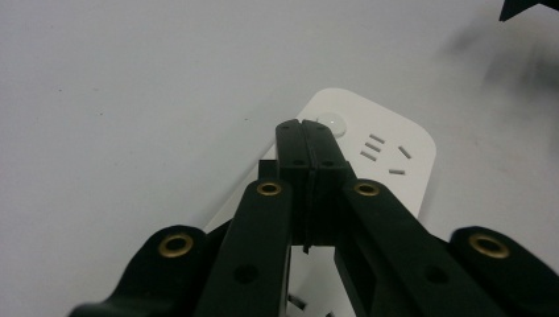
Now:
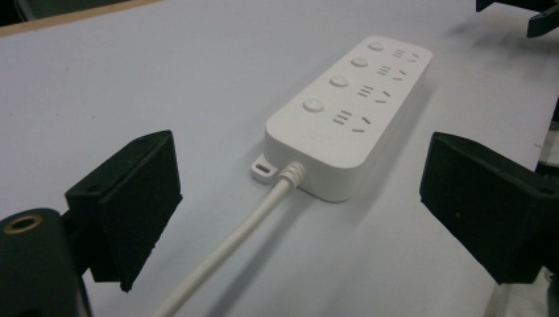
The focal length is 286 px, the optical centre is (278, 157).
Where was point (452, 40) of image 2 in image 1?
[454, 65]
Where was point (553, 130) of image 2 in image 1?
out of view
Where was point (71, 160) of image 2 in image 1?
out of view
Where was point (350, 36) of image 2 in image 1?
[299, 54]
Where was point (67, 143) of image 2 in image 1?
out of view
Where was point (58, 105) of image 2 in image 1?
out of view
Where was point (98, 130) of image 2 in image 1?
out of view
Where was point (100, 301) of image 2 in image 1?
out of view
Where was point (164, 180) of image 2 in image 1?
on the gripper
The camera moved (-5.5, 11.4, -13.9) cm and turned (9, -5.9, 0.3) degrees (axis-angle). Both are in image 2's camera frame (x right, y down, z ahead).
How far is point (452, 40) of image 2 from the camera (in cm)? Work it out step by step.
Same point in image 1: (454, 65)
Lens distortion: small
Corrected for the turn = (454, 65) rotated by (-9, 5.9, -0.3) degrees = (489, 107)
Shift in y = 107 - 40 = 67 px
Pixels from centre = 107 - 157 = -50 px
Depth = (focal length · move down - pixels from centre · move ahead) / shift = (286 · 11.4 - (-50) · (-13.9)) / 67 = (3260.4 - 695) / 67 = 2565.4 / 67 = 38.3 cm
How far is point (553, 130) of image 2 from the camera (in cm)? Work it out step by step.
Same point in image 1: out of view, so can't triangulate
Depth ≈ 24.5 cm
